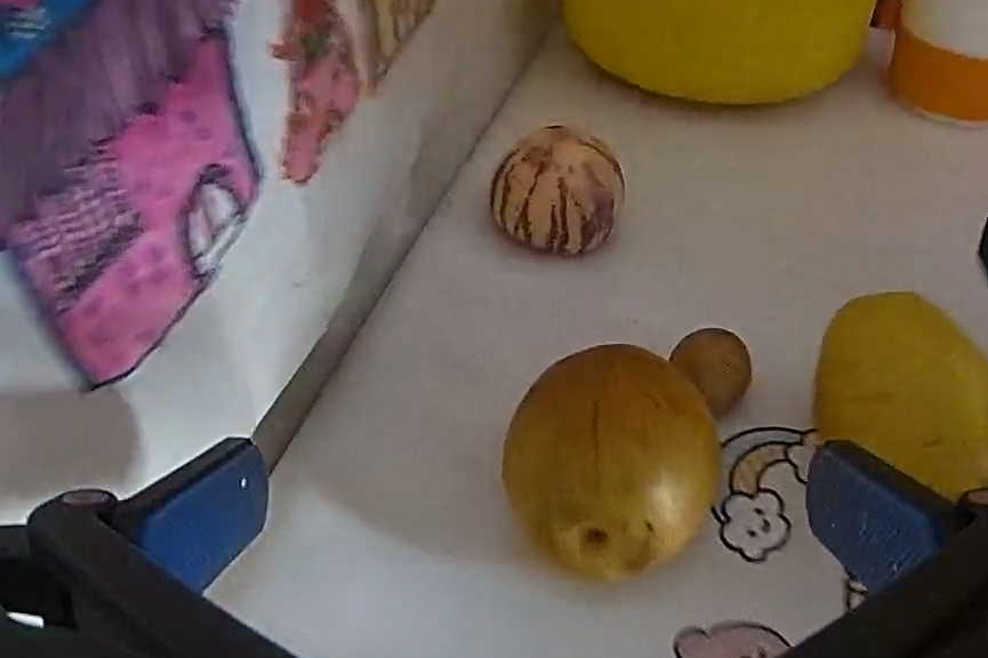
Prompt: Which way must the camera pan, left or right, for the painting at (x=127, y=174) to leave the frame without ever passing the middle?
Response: right

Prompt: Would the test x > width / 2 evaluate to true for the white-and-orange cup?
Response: yes

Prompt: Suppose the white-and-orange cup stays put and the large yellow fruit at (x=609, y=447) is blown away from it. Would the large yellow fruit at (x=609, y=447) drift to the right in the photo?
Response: no

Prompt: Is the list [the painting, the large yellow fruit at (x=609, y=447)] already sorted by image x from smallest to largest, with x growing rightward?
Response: yes

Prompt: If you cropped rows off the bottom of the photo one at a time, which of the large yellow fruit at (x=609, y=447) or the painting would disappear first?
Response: the large yellow fruit

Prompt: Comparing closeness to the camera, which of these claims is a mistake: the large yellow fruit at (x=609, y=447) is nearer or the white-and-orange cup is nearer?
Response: the white-and-orange cup is nearer

